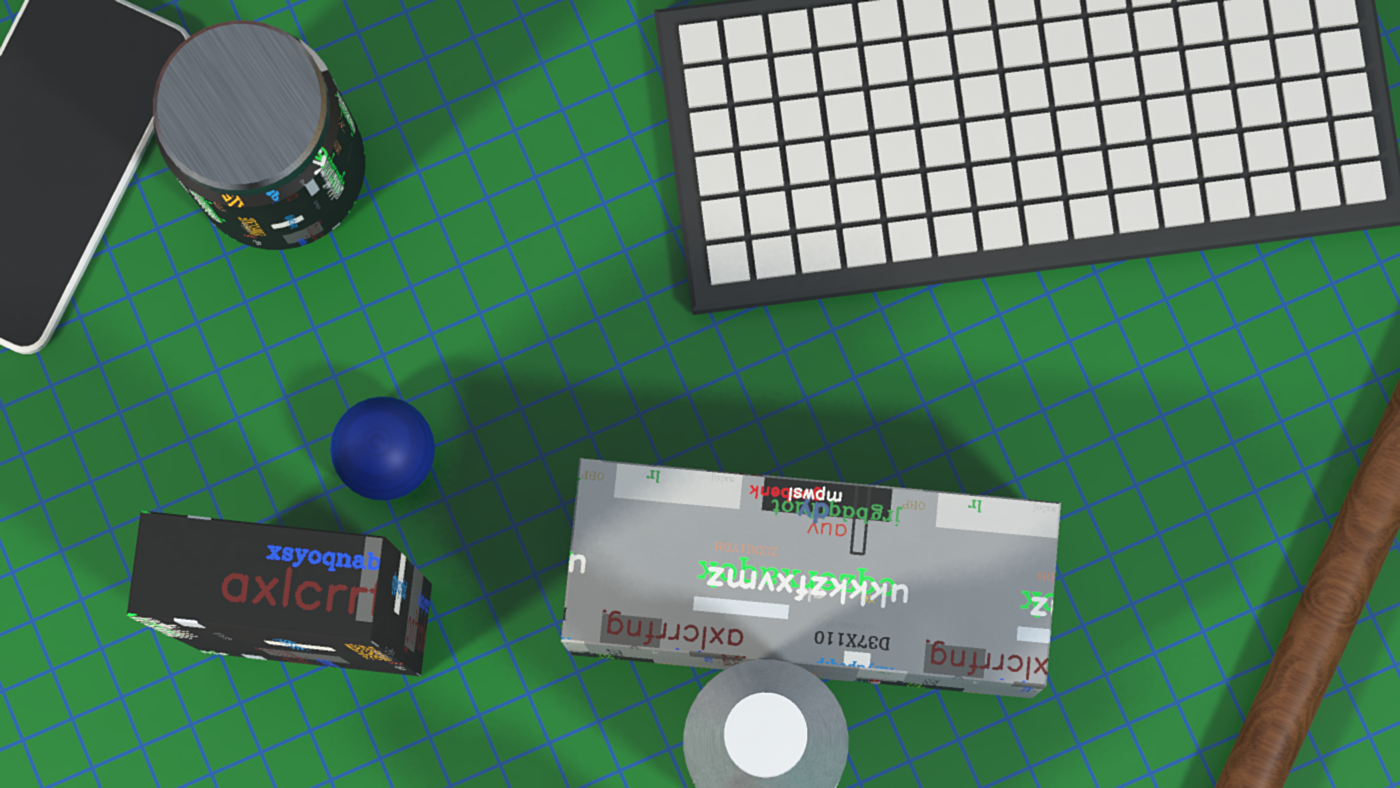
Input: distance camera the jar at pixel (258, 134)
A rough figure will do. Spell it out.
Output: four feet
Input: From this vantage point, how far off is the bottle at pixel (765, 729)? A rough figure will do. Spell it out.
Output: four feet
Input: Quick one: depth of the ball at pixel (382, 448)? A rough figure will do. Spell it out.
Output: five feet
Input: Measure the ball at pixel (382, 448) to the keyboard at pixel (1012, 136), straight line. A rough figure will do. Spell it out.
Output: one foot
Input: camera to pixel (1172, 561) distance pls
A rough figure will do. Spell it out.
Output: five feet
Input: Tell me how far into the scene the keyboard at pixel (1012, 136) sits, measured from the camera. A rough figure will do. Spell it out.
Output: five feet
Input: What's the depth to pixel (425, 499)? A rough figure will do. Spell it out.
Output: five feet
